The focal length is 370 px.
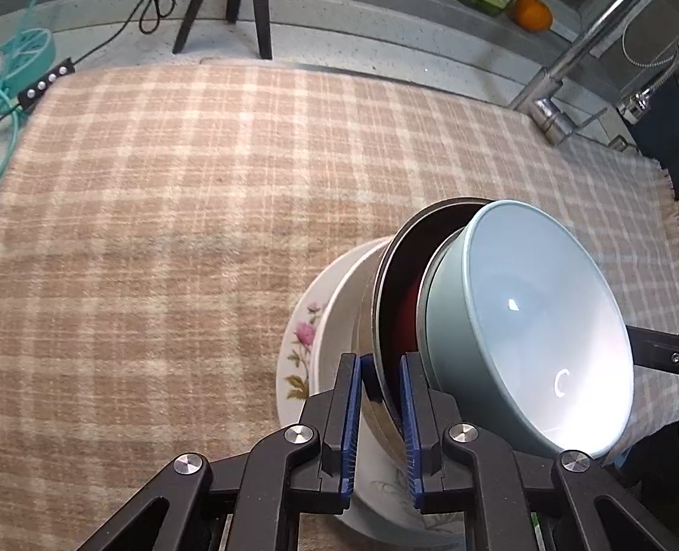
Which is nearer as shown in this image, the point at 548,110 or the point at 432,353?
the point at 432,353

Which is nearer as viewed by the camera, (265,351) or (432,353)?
(432,353)

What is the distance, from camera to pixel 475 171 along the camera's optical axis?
324mm

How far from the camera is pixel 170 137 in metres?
0.247

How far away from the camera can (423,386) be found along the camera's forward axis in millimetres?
97

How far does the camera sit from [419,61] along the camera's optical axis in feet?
1.439

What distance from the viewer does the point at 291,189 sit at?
0.837 feet

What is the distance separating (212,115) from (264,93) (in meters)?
0.053

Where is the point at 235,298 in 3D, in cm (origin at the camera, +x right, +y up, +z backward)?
(-6.4, -1.4, -21.8)

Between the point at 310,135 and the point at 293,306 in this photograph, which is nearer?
the point at 293,306

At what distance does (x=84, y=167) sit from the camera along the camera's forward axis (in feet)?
0.714

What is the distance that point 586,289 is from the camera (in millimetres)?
145

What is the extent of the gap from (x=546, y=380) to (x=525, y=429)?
4.5cm

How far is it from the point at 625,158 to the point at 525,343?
593mm

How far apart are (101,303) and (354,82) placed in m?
0.300

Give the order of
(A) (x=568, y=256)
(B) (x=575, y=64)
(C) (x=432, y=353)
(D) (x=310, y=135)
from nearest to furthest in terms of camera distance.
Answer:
(C) (x=432, y=353) < (A) (x=568, y=256) < (D) (x=310, y=135) < (B) (x=575, y=64)

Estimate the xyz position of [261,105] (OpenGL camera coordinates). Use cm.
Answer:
(-7.0, 14.4, -28.2)

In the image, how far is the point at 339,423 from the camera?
0.084 m

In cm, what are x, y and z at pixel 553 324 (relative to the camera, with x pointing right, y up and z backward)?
(9.2, -2.2, -13.8)

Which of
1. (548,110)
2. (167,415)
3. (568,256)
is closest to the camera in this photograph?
(568,256)

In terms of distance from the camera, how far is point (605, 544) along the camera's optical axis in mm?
36

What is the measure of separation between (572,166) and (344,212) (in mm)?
343

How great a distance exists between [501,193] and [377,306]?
0.858ft
